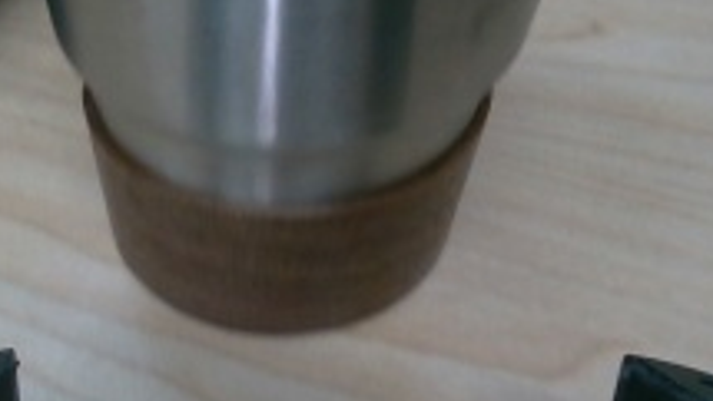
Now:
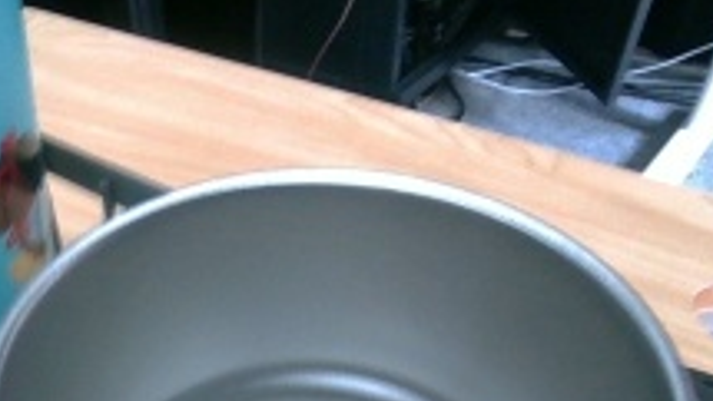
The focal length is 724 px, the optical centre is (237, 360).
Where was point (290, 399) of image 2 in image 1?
out of view
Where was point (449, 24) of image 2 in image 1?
out of view
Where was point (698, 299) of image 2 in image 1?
out of view
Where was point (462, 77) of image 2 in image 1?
out of view
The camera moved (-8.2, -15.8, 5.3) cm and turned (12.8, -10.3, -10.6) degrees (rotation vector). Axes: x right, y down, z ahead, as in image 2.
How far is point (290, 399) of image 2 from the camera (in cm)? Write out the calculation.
In image 1: out of view, so can't triangulate
Depth ≈ 12.3 cm
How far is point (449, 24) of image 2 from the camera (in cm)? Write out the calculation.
In image 1: out of view, so can't triangulate
Depth ≈ 173.8 cm
